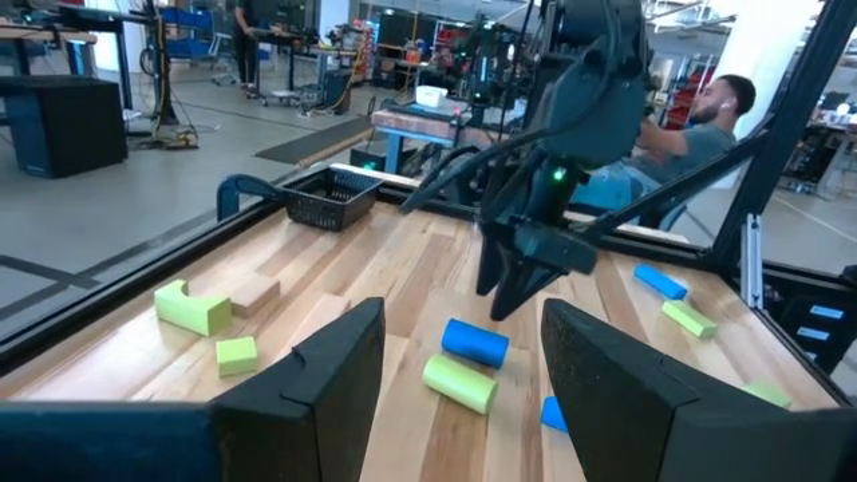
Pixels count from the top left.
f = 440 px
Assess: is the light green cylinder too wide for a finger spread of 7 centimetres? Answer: No
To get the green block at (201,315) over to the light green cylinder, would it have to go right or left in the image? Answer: Right
